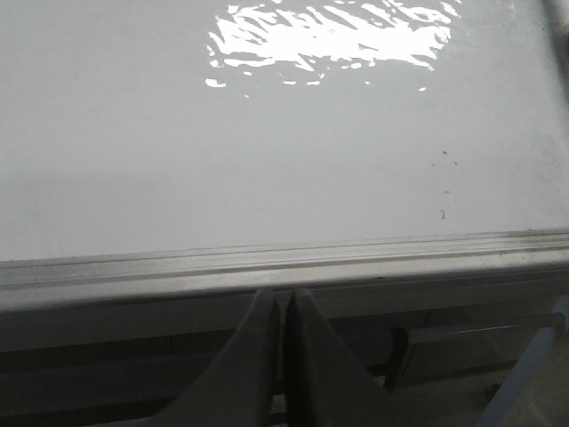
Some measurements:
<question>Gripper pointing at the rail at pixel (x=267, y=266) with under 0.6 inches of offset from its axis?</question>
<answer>no</answer>
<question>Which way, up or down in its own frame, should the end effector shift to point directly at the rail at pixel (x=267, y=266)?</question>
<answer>down</answer>
